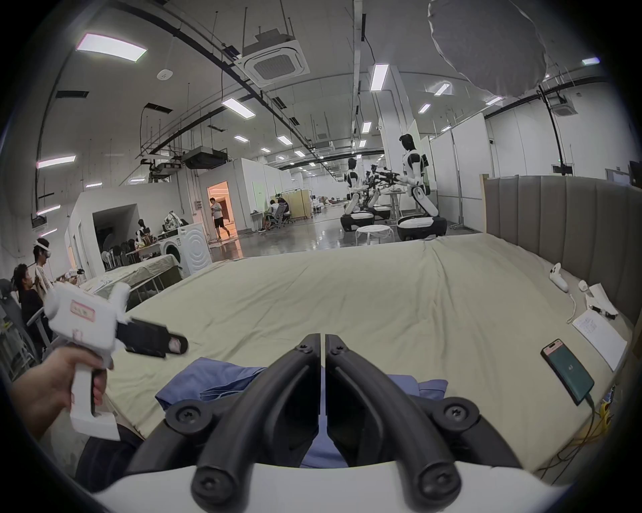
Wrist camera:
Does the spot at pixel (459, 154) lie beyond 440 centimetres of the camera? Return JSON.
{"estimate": false}
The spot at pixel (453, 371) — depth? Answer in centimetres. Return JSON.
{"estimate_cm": 23.3}
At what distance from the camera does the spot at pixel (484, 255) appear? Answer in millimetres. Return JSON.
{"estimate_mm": 625}
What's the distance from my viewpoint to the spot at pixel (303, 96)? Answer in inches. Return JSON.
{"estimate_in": 217.9}
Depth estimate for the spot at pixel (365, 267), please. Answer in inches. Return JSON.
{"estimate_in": 30.6}
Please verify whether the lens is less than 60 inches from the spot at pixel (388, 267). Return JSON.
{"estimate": true}
